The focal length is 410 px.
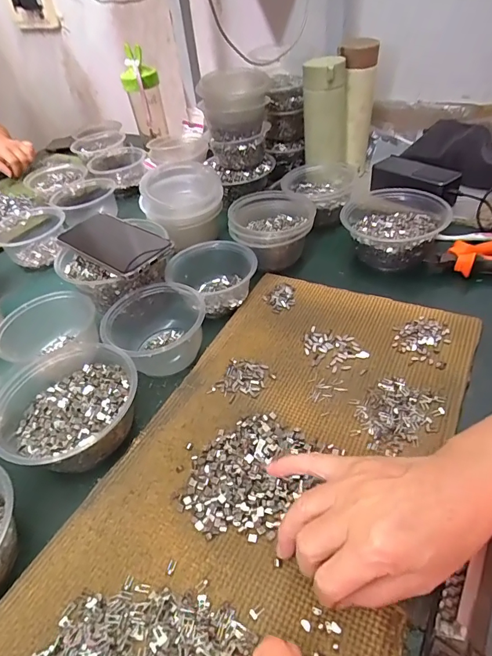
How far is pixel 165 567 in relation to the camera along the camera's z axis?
31.4 centimetres

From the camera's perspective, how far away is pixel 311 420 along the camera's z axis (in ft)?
1.282

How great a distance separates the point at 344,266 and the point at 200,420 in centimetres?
30.2

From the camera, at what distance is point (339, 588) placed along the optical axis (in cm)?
24.4

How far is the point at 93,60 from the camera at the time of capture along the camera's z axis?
1.087 meters

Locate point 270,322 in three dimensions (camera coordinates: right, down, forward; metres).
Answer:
(0.029, -0.007, 0.499)

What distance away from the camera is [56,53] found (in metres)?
1.128

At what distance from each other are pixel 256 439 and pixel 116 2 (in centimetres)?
104.9

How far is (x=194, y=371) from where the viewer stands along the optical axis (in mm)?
459

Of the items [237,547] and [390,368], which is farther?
[390,368]

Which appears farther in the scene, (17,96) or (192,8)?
(17,96)

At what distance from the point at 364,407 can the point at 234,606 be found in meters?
0.197

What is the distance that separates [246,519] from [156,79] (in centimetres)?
80.7

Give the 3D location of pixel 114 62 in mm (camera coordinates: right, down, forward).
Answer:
(-339, -681, 1062)

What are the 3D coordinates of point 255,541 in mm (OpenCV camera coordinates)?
(7, 164, 317)

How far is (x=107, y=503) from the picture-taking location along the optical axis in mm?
359

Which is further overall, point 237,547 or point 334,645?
point 237,547

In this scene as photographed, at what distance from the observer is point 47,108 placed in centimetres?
127.4

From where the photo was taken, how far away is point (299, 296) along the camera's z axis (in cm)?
51.9

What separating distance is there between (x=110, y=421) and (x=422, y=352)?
0.314m

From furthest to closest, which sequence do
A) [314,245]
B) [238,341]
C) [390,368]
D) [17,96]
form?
1. [17,96]
2. [314,245]
3. [238,341]
4. [390,368]

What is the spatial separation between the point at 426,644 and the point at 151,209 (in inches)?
21.74

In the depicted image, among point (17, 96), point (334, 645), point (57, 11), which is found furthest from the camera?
point (17, 96)
